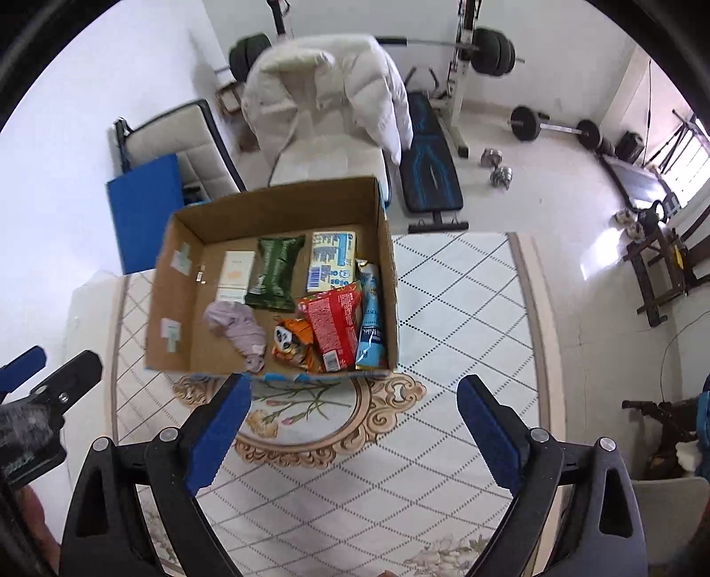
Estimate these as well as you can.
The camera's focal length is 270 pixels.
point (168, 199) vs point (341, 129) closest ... Point (168, 199)
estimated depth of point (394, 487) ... 30.8 cm
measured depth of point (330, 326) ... 32.9 cm
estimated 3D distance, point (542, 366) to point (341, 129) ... 101.3 cm
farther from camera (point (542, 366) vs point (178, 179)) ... Point (178, 179)
